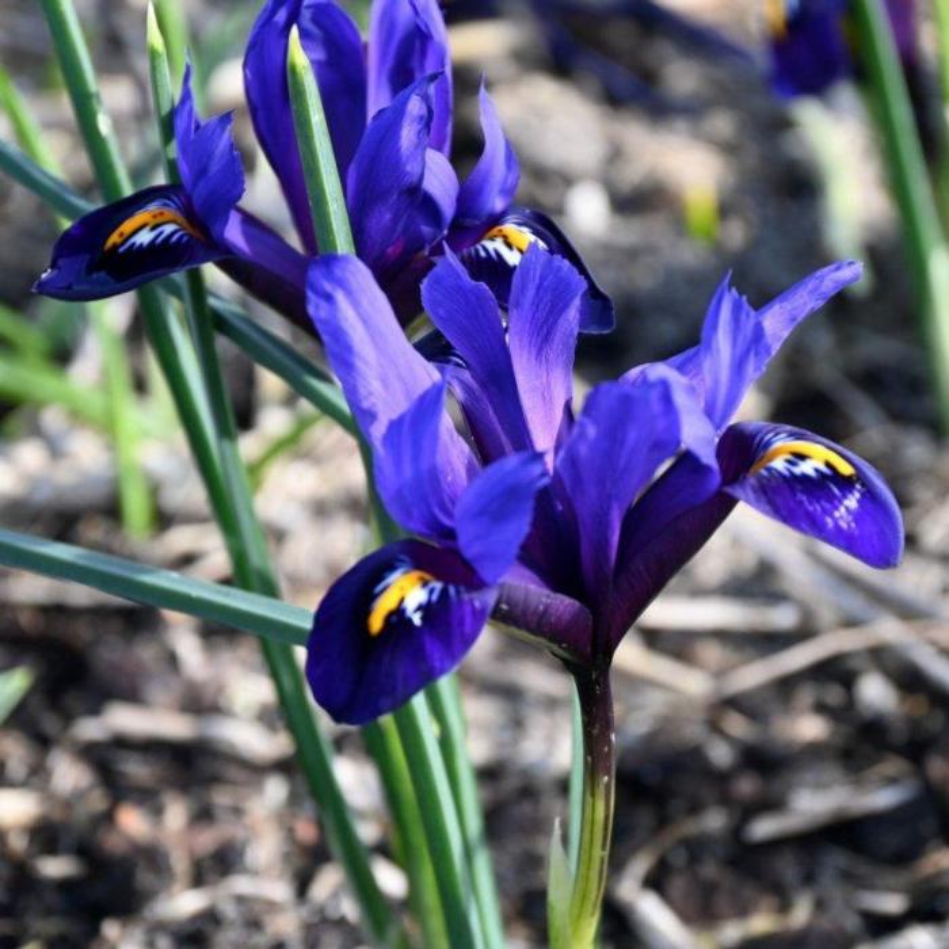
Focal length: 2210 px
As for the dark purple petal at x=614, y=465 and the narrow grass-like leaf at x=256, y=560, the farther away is the narrow grass-like leaf.
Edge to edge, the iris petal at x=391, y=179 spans 0.01 meters.
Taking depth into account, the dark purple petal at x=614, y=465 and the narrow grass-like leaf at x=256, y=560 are 0.07 meters apart.
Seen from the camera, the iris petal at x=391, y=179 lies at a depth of 0.25 meters.
